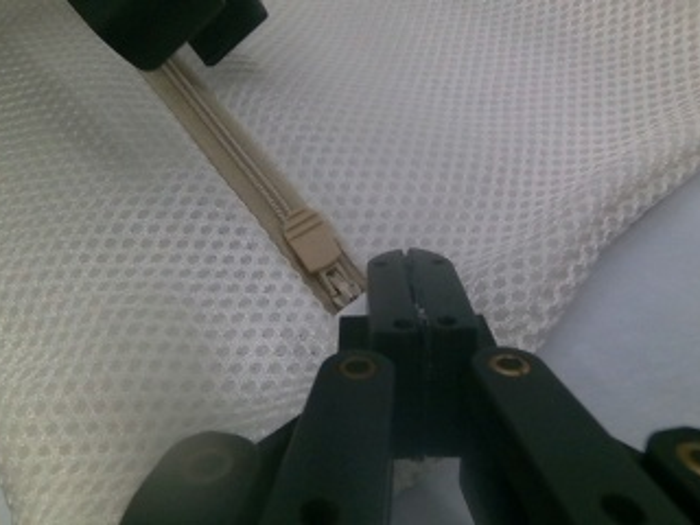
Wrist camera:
<question>Work out how far the slider located at (311, 243) is from the camera's viewpoint. [inches] Return JSON.</question>
<answer>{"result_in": 4.1}</answer>
<question>Work out how far the spot at (272, 53) is from the camera's viewpoint. [inches] Return JSON.</question>
<answer>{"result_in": 6.6}</answer>
<question>Work out how far the spot at (322, 197) is from the camera's viewpoint. [inches] Return JSON.</question>
<answer>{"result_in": 4.7}</answer>
<question>Work out how far the spot at (386, 145) is from the camera's viewpoint. [inches] Return JSON.</question>
<answer>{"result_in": 5.2}</answer>
<question>Work out how far the spot at (318, 88) is from the camera's viewpoint. [inches] Return JSON.</question>
<answer>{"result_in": 6.1}</answer>
<question>Work out how far the spot at (149, 403) is from the camera's viewpoint. [inches] Return JSON.</question>
<answer>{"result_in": 3.5}</answer>
<question>Looking at this photo, what's the depth of the spot at (60, 447), in inches? Return JSON.</question>
<answer>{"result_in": 3.4}</answer>
<question>Is the spot at (316, 265) more than 9 in from where the picture was taken? Return JSON.</question>
<answer>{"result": false}</answer>
